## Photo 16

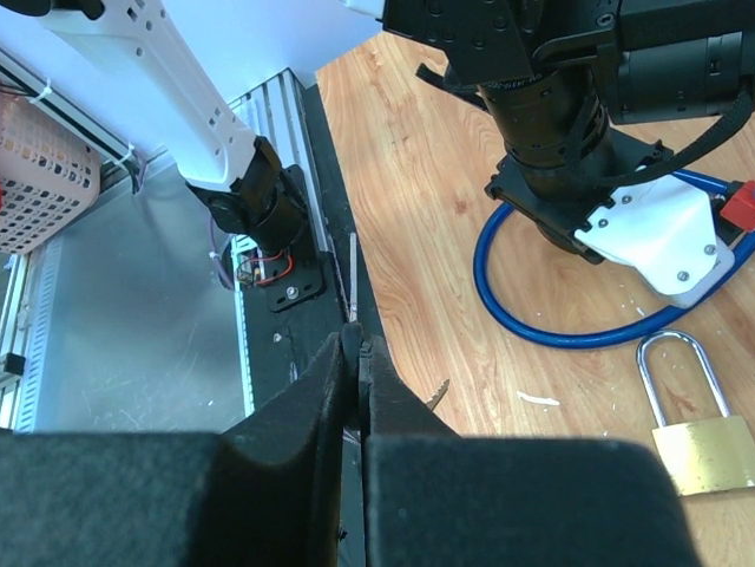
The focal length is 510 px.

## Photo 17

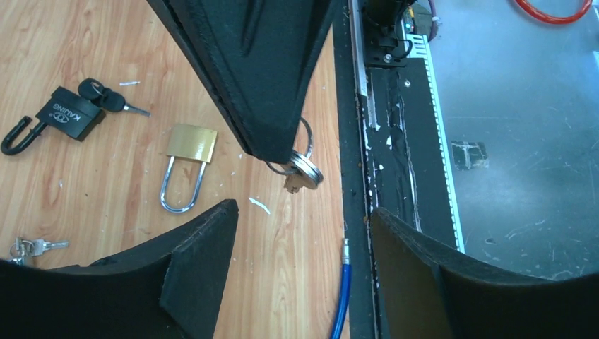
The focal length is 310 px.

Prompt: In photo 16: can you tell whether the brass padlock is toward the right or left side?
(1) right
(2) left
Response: 1

